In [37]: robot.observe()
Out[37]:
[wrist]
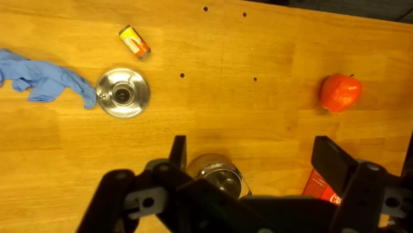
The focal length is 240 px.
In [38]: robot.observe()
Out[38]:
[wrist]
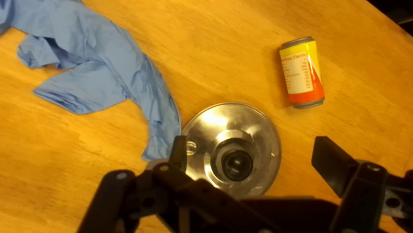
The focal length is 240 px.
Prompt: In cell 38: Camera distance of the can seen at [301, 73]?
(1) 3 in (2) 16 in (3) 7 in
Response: (3) 7 in

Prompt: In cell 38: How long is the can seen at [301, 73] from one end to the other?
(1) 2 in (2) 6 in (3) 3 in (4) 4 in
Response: (1) 2 in

